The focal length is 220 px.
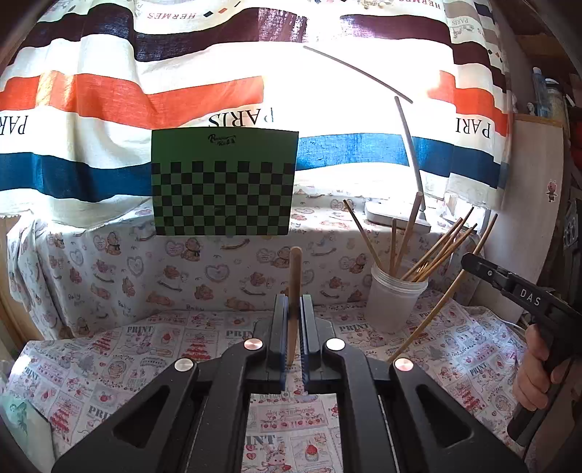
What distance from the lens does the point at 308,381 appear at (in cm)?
6.7

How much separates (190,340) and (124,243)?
0.171m

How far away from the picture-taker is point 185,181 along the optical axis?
231 millimetres

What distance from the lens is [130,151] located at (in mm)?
251

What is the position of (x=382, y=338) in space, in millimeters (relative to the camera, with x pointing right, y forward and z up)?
(149, 312, -153)

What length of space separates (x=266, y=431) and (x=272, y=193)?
27.0cm

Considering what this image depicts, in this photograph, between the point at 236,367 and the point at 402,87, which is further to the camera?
the point at 402,87

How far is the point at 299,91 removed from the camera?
1.147ft

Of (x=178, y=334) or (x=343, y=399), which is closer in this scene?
(x=343, y=399)

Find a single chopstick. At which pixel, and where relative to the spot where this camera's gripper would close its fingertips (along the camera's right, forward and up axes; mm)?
(294, 291), offset (3, -15, 9)

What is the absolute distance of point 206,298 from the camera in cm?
32.5

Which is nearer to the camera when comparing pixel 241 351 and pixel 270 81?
pixel 241 351

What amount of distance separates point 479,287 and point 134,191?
79.2 centimetres

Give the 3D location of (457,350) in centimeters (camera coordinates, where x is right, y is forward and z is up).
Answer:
(28.6, 26.8, -18.3)

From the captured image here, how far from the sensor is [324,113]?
366mm

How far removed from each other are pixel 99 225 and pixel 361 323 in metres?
0.456

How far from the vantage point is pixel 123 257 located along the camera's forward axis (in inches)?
10.67

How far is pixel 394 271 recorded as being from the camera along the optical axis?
29.1 cm
